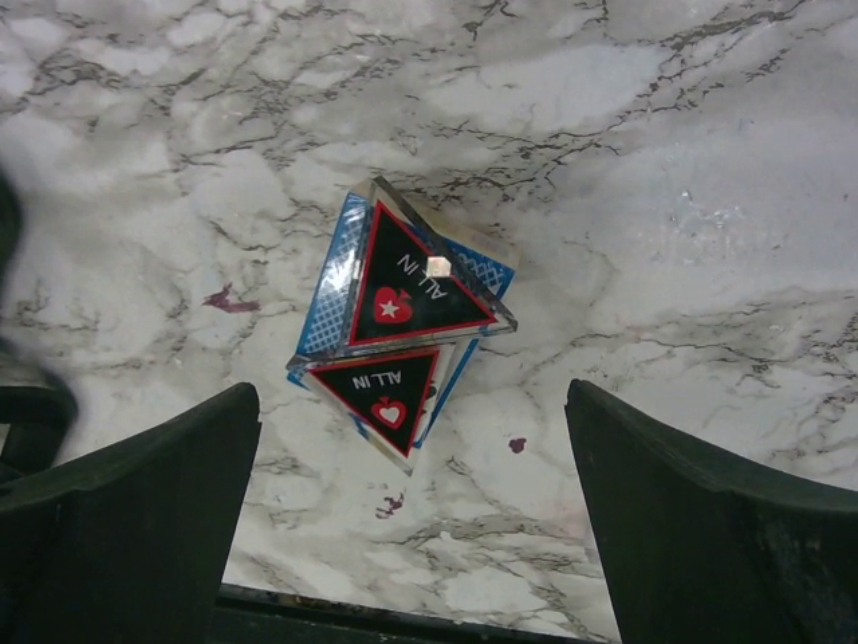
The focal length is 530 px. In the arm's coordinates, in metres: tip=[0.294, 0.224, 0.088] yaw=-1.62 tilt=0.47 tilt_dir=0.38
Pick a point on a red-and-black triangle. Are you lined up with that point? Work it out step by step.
Red-and-black triangle: pixel (385, 392)
Spot straight below the gripper: (444, 326)
Gap right in the image ≈ -0.024 m
Gap up in the image ≈ -0.031 m
Image right, in the arm's axes = (cos(yaw), sin(yaw)) = (cos(-1.62), sin(-1.62)) = (-0.049, -0.999)
Image up, in the arm's axes = (-sin(yaw), cos(yaw)) = (0.999, -0.049)
Move = gap right × image right + gap up × image up = -0.024 × (-0.049, -0.999) + (-0.031) × (0.999, -0.049) = (-0.030, 0.025) m
New position = tip + move = (0.294, 0.224) + (-0.030, 0.025) = (0.264, 0.249) m
Distance to move = √((-0.030)² + 0.025²) = 0.039 m
Lined up (within 0.02 m)? 0.039 ≥ 0.02, so no
